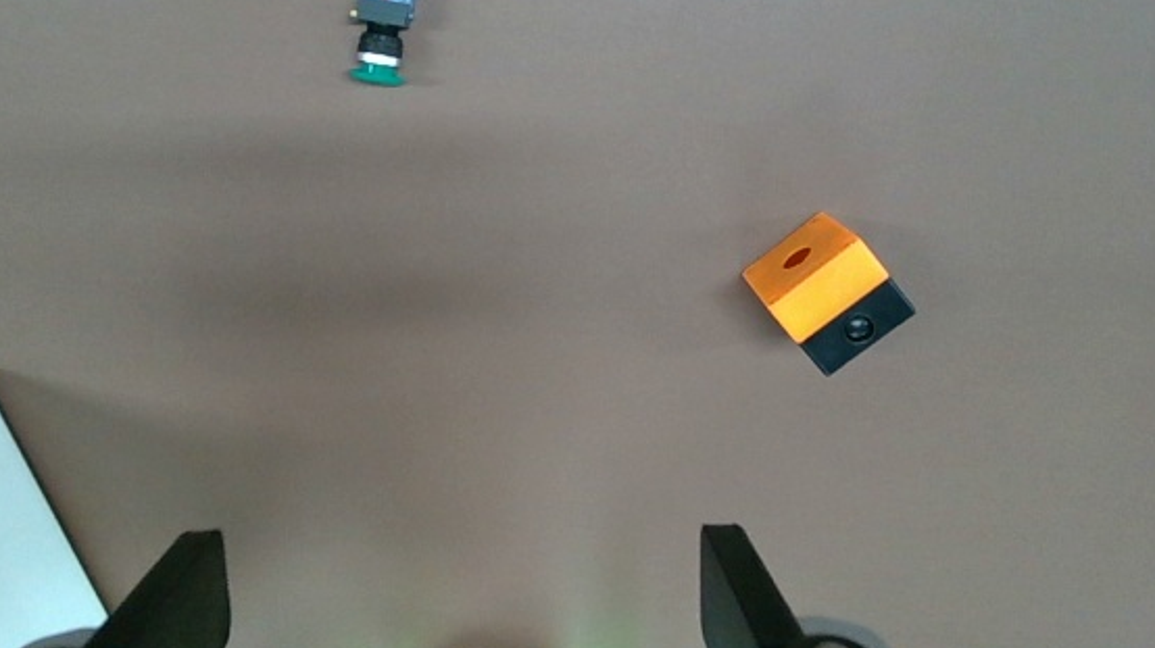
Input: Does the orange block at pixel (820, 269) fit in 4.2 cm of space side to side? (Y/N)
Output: N
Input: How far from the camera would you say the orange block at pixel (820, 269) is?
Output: Roughly 19.9 in
